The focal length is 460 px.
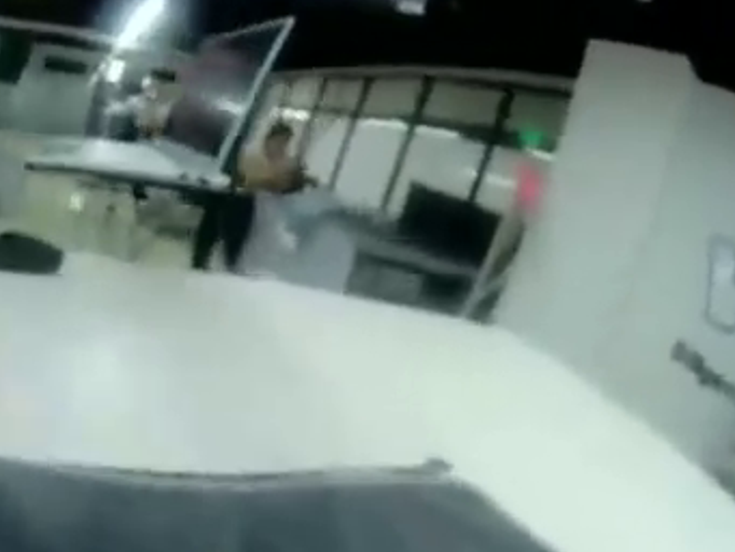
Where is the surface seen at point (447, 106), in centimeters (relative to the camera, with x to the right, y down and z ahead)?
(85.3, -173.5, 443.4)

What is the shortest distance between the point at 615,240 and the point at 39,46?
199.19 inches

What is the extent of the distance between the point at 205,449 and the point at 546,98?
412.2cm

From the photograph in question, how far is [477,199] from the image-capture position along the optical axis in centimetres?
404.3

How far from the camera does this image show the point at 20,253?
15.24 inches

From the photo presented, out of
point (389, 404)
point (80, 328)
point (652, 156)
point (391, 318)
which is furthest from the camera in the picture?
point (652, 156)

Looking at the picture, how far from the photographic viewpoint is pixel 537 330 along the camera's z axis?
2664 mm

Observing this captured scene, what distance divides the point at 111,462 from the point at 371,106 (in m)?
5.428

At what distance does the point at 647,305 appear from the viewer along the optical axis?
91.55 inches

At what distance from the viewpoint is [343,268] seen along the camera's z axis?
91.98 inches

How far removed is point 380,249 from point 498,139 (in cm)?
223.3

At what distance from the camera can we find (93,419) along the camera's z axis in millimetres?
230

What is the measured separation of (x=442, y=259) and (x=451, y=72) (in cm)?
245.9

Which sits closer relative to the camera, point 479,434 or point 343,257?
point 479,434

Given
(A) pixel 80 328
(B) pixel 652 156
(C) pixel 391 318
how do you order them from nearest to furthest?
(A) pixel 80 328, (C) pixel 391 318, (B) pixel 652 156

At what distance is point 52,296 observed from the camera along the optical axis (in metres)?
0.364

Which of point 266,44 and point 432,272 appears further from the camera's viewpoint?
point 432,272

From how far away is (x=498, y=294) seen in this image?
9.458ft

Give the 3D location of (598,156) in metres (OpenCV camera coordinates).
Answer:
(1.434, -0.783, 2.526)

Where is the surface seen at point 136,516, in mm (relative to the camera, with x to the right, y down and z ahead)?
(-101, 106, 165)

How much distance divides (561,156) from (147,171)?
8.964 ft

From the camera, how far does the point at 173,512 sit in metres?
0.178

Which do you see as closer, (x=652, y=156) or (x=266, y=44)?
(x=266, y=44)
